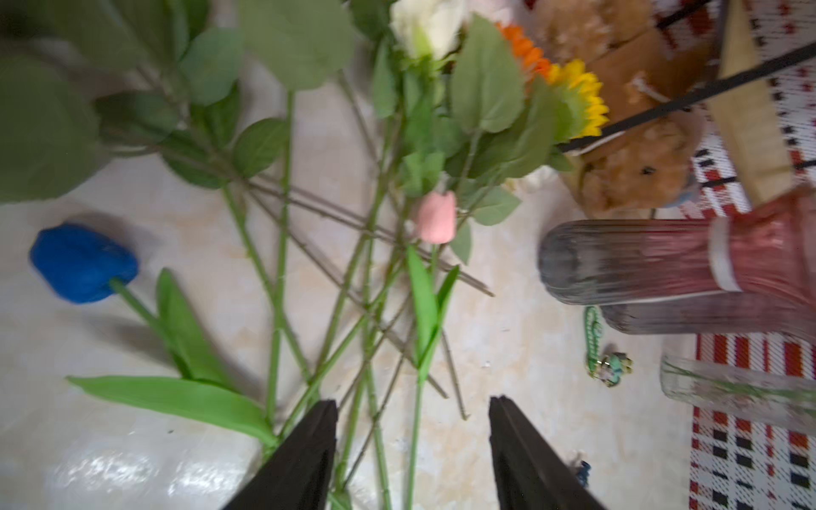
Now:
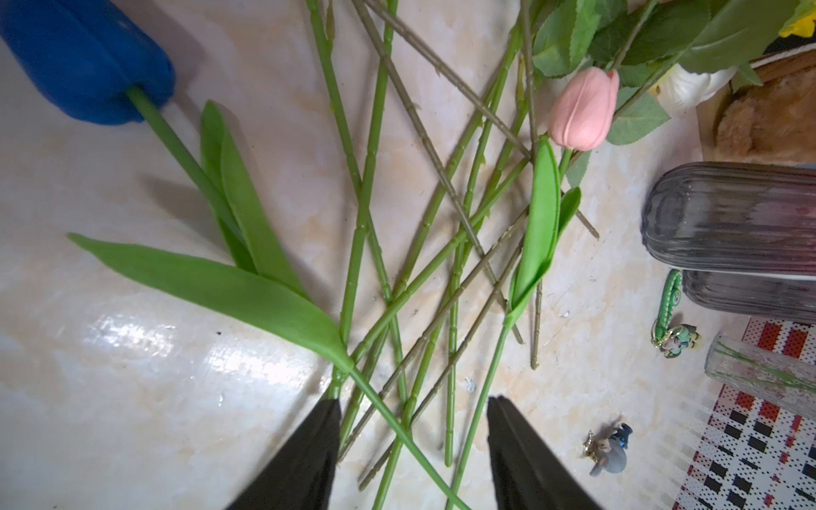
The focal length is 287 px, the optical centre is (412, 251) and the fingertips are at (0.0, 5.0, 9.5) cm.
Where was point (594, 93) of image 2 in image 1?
[435, 209]
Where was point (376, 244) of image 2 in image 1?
[294, 339]
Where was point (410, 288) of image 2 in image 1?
[326, 366]
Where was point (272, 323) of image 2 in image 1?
[206, 415]
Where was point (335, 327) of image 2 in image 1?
[262, 411]
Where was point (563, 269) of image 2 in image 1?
[472, 326]
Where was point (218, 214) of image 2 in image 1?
[167, 342]
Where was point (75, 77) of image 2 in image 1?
[80, 285]
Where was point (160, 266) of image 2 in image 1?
[126, 387]
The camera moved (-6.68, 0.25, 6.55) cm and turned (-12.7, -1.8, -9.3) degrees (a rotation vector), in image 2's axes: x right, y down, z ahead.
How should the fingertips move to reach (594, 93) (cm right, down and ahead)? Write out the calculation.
Same point in image 1: (435, 209)
Lens distortion: small
Without the rotation = (435, 209) rotated by (12.7, 1.8, 9.3) degrees = (458, 146)
Parallax in x = 458 - 594 = -136 px
Pixels from centre = 458 - 412 = 46 px
Depth = (focal length · move right - pixels from centre · move ahead) / parallax = (287 · (-6.68) - 46 · 6.55) / (-136) = (-1917.16 - 301.3) / (-136) = -2218.46 / (-136) = 16.3 cm
Right of the camera ≈ 10.3 cm
Down from the camera ≈ -8.4 cm
From the fingertips = (right, down, depth) - fingertips = (10.3, -8.4, 16.3) - (0.0, 5.0, 9.5) = (10.3, -13.4, 6.8) cm
If I closed now, would that point be between the fingertips? no
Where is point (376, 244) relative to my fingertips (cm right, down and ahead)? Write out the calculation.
Same point in image 1: (294, 339)
Lens distortion: small
Without the rotation = (294, 339) rotated by (12.7, 1.8, 9.3) degrees = (301, 254)
Parallax in x = 301 - 376 = -75 px
Pixels from centre = 301 - 412 = -111 px
Depth = (focal length · move right - pixels from centre · move ahead) / parallax = (287 · (-6.68) - (-111) · 6.55) / (-75) = (-1917.16 - (-727.05)) / (-75) = -1190.11 / (-75) = 15.9 cm
Right of the camera = (x - centre x) · depth / focal length = (376 - 412) · 15.9 / 287 = -2.0 cm
Down from the camera = (y - centre y) · depth / focal length = (244 - 251) · 15.9 / 287 = -0.4 cm
From the fingertips = (right, down, depth) - fingertips = (-2.0, -0.4, 15.9) - (0.0, 5.0, 9.5) = (-2.0, -5.4, 6.4) cm
If I closed now, would that point be between the fingertips? no
